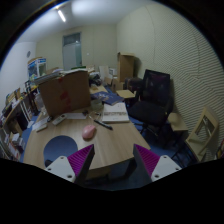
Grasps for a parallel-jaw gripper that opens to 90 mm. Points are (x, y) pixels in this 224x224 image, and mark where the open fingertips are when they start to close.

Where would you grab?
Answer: [[81, 133], [93, 136]]

